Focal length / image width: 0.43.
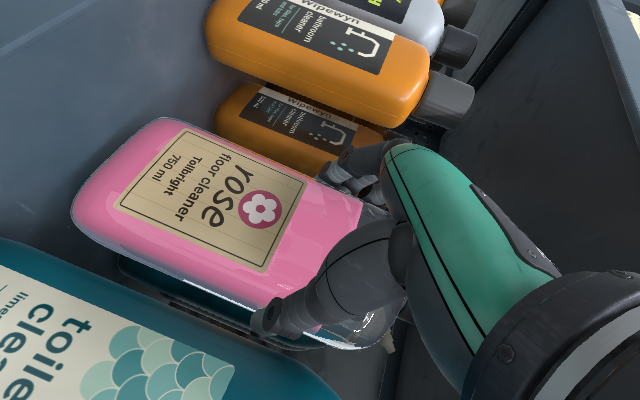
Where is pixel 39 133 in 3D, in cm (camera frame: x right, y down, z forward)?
(-14.1, -3.3, 14.6)

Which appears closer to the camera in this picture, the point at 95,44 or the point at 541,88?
the point at 95,44

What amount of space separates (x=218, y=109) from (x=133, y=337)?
240 millimetres

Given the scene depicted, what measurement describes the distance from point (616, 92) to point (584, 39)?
10.6 centimetres

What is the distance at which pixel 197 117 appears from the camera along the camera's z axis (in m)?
0.28

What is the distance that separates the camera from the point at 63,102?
15.1cm

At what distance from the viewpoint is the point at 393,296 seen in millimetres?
100

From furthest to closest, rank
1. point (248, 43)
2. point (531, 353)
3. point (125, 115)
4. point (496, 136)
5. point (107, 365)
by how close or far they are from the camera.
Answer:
1. point (496, 136)
2. point (248, 43)
3. point (125, 115)
4. point (107, 365)
5. point (531, 353)

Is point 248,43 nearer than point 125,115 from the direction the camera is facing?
No

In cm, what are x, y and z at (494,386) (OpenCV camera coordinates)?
(3.4, 3.6, 5.7)

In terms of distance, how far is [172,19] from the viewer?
201mm

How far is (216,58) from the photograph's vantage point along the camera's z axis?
9.99 inches

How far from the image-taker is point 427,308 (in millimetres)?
78

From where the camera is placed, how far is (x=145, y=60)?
7.57 inches

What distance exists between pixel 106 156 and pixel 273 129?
14.8cm

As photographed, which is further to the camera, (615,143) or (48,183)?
(615,143)

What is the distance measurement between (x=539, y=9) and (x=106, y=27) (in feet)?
1.73

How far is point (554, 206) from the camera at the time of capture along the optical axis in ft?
0.80

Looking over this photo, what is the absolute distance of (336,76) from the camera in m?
0.23

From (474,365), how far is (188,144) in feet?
0.59

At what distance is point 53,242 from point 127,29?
0.14 meters

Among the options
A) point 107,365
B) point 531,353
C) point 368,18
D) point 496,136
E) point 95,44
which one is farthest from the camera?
point 496,136

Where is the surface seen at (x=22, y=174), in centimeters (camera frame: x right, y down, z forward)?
(-14.9, -1.3, 14.6)
